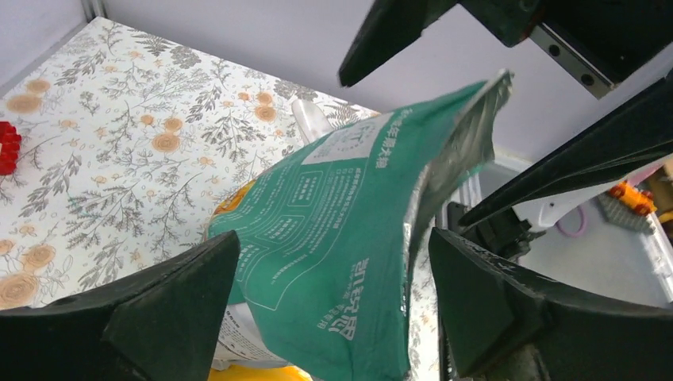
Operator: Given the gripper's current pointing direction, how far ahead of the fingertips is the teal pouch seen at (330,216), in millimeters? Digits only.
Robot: 51
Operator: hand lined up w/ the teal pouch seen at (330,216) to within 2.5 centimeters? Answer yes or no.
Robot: No.
